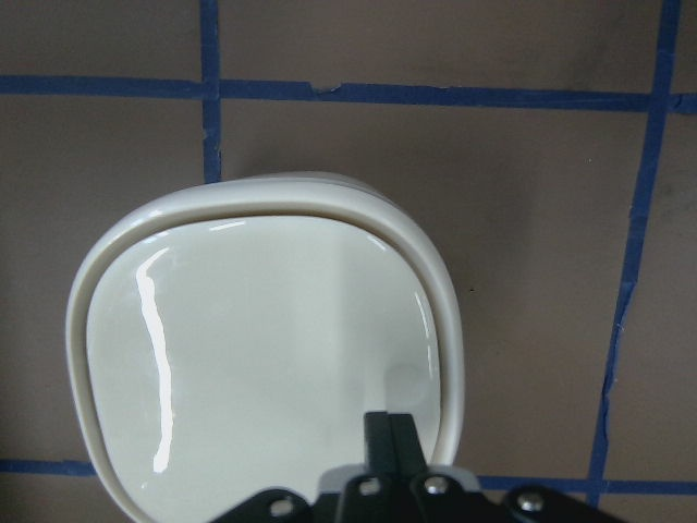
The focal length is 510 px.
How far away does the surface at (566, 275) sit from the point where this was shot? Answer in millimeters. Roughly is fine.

295 mm.

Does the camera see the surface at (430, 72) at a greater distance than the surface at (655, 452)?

No.

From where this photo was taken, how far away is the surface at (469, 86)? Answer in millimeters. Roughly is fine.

271 mm.

